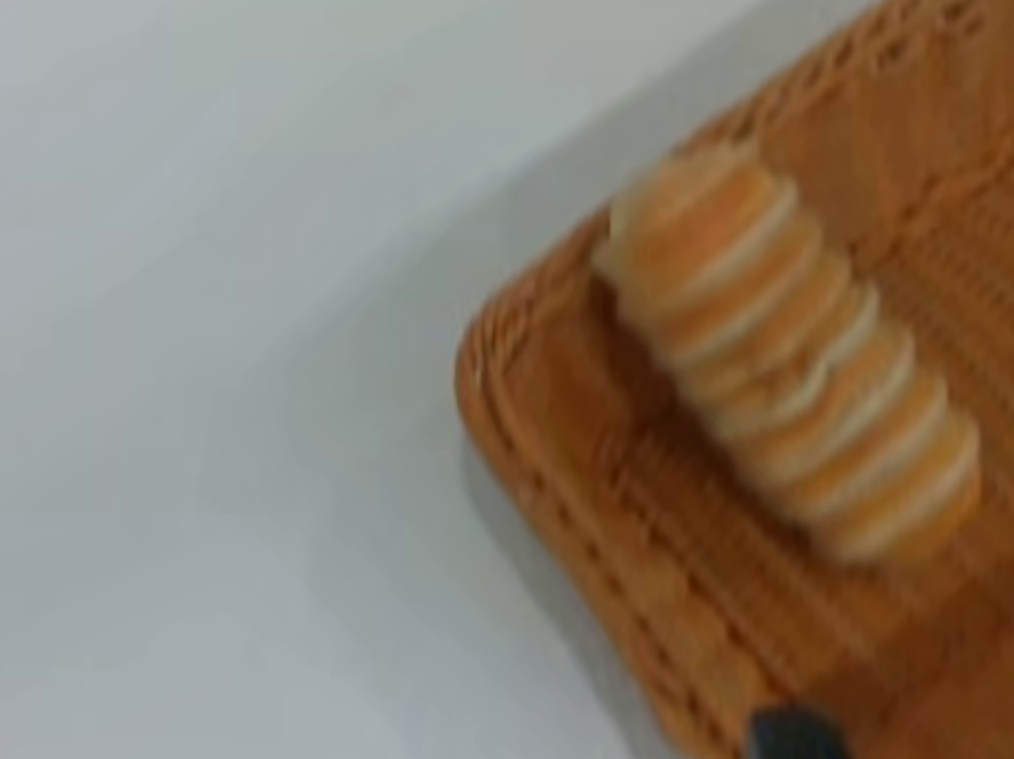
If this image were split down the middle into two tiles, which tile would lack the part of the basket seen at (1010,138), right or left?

Left

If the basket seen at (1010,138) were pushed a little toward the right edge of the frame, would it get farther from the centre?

Yes

